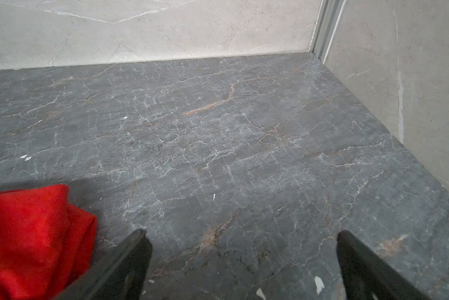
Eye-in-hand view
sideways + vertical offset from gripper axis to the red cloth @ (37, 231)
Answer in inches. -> Move the gripper 5.4 inches to the left and 1.1 inches down.
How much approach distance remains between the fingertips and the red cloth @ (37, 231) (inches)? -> 1.0 inches along the approach axis.
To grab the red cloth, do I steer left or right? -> I'm going with left.
